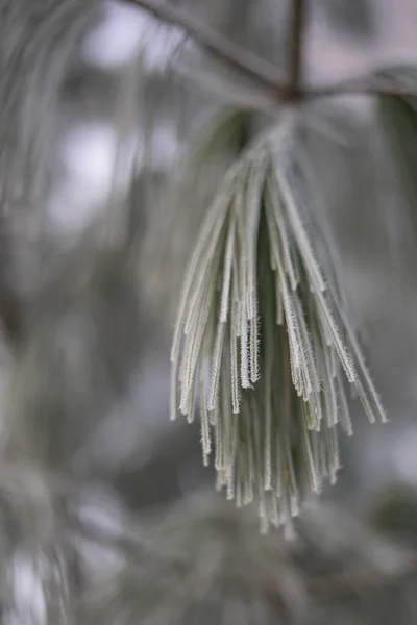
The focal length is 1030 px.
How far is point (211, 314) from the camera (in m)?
0.28
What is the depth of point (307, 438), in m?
0.28
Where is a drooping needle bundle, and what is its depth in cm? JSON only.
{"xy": [265, 343], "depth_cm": 29.0}
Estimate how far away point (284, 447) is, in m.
0.29
